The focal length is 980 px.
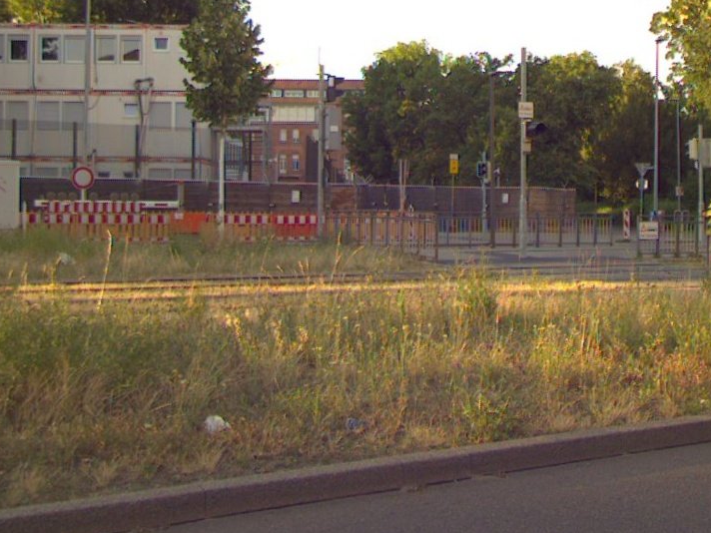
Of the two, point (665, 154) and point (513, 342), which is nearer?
point (513, 342)

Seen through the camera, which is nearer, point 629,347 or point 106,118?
point 629,347

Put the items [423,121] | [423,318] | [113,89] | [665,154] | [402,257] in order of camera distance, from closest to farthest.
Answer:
[423,318], [402,257], [113,89], [423,121], [665,154]

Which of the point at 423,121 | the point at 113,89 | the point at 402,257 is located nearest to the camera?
the point at 402,257

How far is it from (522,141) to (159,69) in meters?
19.3

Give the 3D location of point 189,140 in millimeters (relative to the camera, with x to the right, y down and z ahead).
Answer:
(-6661, -4900, 39376)

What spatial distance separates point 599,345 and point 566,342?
0.73m

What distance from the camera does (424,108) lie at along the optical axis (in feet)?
218

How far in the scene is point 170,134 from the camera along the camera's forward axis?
42956mm

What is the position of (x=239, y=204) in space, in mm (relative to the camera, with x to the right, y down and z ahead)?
(-3931, -2067, 33287)

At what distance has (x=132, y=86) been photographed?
1685 inches

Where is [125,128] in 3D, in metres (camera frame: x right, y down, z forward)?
(-10.06, -5.83, 42.98)

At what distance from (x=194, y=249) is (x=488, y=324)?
12.1 metres

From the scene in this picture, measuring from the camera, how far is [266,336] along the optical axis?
786 cm

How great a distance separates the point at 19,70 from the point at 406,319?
1513 inches

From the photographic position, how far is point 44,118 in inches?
1692

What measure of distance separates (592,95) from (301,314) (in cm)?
4616

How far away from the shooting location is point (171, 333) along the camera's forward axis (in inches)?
310

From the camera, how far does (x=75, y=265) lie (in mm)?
16743

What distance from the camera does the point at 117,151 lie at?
43.0m

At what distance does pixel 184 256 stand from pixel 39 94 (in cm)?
2829

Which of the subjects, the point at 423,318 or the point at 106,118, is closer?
the point at 423,318

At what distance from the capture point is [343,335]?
27.0 ft
